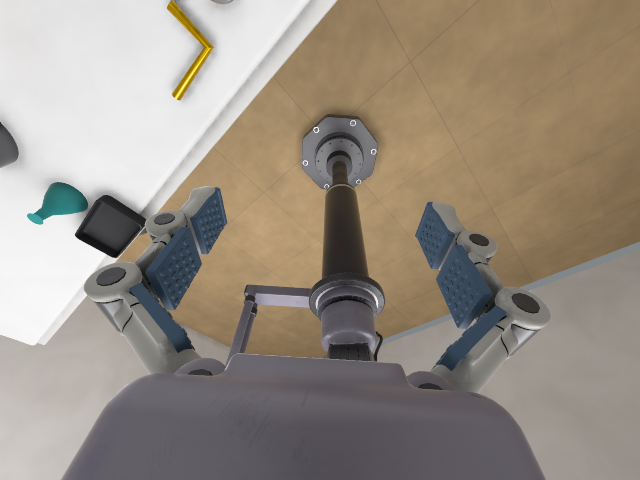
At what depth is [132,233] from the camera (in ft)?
1.650

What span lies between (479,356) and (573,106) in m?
1.586

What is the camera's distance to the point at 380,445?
0.133 ft

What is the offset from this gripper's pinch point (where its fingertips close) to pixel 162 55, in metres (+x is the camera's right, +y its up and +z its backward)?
(-0.199, 0.215, -0.181)

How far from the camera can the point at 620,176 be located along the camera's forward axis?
1.286m

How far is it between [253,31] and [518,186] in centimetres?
152.7

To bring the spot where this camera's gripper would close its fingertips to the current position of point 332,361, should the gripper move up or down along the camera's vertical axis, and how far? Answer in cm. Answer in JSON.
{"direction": "down", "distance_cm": 4.2}

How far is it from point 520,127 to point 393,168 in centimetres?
57.2

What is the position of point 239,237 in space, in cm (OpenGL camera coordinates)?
(-51.3, 1.6, -163.1)

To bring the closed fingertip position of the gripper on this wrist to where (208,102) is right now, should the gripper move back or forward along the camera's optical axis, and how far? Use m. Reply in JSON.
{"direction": "forward", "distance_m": 0.213}

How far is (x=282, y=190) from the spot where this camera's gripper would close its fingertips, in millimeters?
1309

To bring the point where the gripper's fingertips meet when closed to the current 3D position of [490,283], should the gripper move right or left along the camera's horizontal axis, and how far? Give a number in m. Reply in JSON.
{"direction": "right", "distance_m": 0.060}

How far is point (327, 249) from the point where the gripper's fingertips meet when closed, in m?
0.521

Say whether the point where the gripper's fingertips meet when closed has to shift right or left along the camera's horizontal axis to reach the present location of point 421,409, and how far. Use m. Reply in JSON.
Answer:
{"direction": "right", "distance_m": 0.016}

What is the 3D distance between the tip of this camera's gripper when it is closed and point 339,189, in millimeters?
743

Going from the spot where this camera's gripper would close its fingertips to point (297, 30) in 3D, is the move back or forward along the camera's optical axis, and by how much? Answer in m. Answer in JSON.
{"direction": "forward", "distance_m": 0.171}

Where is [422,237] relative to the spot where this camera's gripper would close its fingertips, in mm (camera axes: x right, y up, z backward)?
(53, -14, 3)

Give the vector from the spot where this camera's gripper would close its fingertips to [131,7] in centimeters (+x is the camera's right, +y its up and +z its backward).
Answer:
(-21.7, 25.0, -15.3)

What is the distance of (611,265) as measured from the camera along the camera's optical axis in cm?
162.2

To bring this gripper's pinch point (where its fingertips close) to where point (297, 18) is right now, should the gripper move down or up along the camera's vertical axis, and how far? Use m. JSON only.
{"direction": "up", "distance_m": 0.247}
